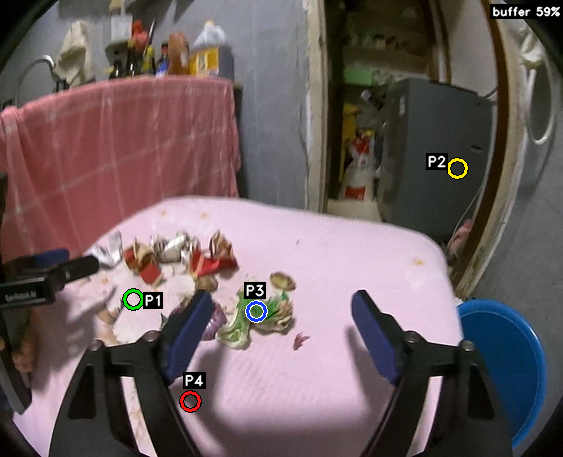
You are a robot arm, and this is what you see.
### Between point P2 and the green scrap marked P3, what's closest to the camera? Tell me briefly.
Pretty sure it's the green scrap marked P3.

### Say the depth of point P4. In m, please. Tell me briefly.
Close to 0.089 meters.

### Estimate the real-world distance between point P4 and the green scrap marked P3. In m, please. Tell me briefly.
Best guess: 0.073 meters.

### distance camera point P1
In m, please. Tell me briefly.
Around 0.154 meters.

